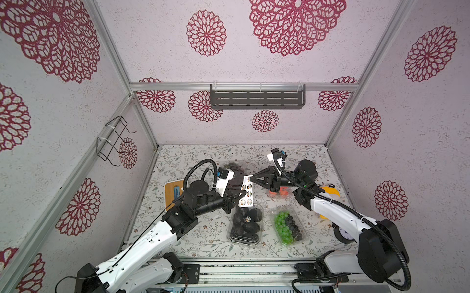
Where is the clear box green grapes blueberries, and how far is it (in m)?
(289, 229), 0.832 m
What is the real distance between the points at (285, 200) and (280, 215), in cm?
11.7
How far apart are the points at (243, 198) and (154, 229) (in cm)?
31.2
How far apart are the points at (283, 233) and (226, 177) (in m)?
0.420
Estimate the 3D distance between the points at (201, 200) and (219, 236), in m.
0.400
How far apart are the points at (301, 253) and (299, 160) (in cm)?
55.5
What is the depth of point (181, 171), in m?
1.101
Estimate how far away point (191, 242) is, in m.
0.840
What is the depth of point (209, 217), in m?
0.916
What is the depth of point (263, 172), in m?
0.674
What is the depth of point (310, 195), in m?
0.608
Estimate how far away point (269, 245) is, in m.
0.832
